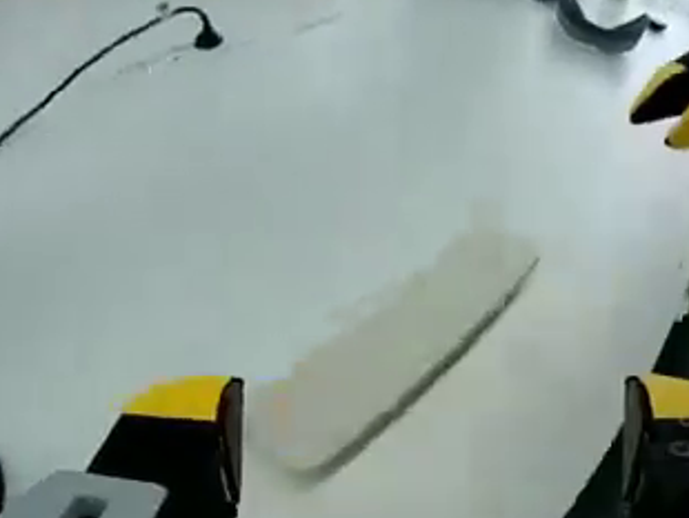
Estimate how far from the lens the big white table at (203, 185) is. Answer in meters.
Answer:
0.384 m
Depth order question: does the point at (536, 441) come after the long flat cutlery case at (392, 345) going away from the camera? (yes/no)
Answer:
no
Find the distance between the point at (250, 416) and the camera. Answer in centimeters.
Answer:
26.6 cm
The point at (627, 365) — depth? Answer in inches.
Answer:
11.3 in
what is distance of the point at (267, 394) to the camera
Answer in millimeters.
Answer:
276 mm
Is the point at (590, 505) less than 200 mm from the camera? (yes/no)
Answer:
no
